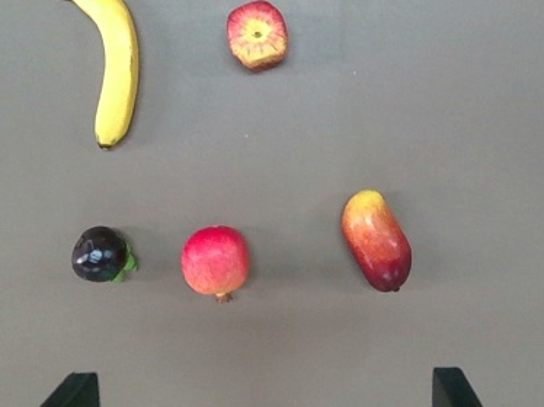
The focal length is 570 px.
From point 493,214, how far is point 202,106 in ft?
1.230

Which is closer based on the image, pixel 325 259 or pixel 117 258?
pixel 117 258

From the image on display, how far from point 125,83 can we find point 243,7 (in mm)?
155

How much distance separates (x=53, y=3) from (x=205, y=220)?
303 mm

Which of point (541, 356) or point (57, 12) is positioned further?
point (541, 356)

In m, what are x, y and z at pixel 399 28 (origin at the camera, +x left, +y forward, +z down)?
(-0.148, 0.639, -0.205)

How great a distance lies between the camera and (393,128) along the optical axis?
0.661m

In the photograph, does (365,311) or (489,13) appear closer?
(489,13)

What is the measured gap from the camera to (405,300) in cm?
70.1

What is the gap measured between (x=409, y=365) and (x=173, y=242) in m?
0.334

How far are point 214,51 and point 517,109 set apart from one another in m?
0.366

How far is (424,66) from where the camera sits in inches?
25.45

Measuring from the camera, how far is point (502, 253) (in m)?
0.687

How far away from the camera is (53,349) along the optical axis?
0.717 m

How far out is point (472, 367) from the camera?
0.716 m

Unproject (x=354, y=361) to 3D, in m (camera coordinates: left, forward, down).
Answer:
(-0.104, 0.717, 0.198)

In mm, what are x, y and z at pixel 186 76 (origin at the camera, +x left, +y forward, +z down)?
(98, 654, -148)

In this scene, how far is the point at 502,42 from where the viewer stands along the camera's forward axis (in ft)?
2.098

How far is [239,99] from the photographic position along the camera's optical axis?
2.158 feet

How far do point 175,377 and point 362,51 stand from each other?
1.509 ft

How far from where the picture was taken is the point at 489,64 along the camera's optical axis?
2.114 ft
